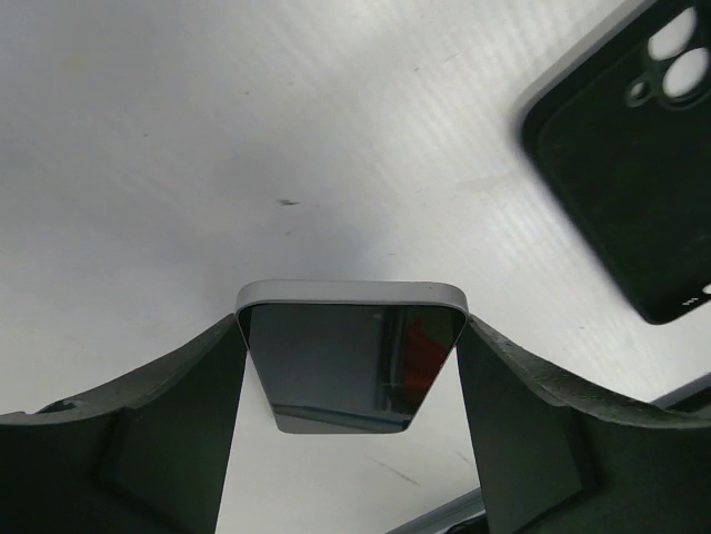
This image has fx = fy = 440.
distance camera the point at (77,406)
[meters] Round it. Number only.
0.07
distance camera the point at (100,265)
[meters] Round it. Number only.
0.17
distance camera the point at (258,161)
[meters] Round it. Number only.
0.15
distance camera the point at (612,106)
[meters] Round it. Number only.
0.16
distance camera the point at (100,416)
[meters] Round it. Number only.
0.07
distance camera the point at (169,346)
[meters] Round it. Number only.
0.20
